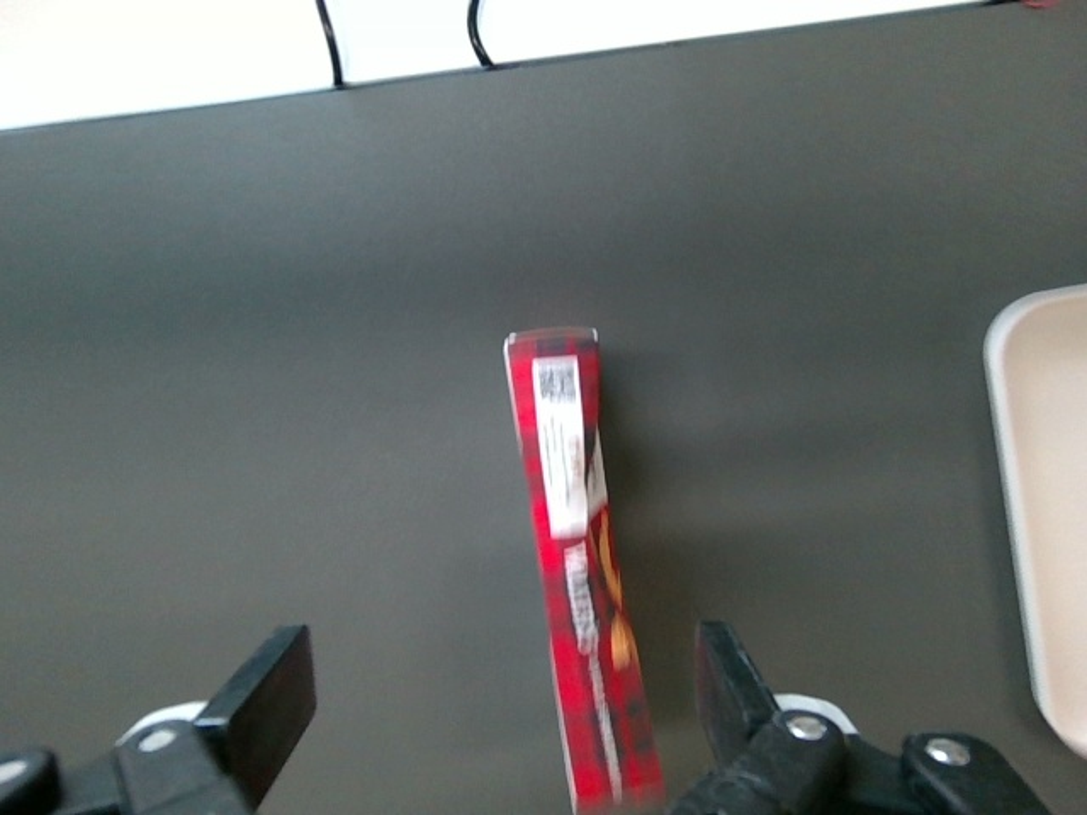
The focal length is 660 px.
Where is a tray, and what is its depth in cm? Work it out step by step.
Position in the image: (1040, 510)
Opposite edges: (1035, 294), (1035, 700)
Size in the image = 700 - 294 = 406 px
True size ~ 23.6 cm
Distance = focal length * true size / size in the image = 660 * 23.6 / 406 = 38.4 cm
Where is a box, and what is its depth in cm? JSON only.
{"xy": [578, 562], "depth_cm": 28.2}
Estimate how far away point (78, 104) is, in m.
0.390
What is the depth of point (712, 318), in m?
0.384
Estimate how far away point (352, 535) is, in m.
0.391
